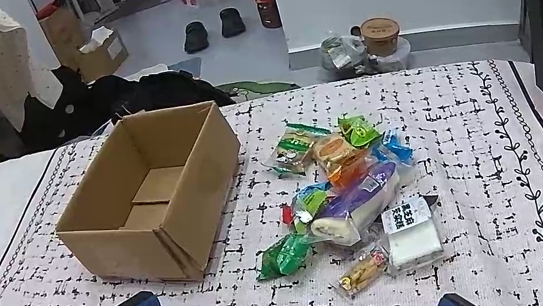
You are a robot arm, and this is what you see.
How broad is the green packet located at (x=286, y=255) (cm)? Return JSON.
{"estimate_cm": 3.6}

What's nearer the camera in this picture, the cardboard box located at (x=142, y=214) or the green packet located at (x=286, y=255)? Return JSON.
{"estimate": "green packet"}

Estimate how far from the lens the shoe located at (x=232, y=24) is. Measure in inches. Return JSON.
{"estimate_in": 76.5}

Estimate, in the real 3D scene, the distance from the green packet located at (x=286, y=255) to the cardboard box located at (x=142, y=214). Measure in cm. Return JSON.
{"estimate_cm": 24.9}

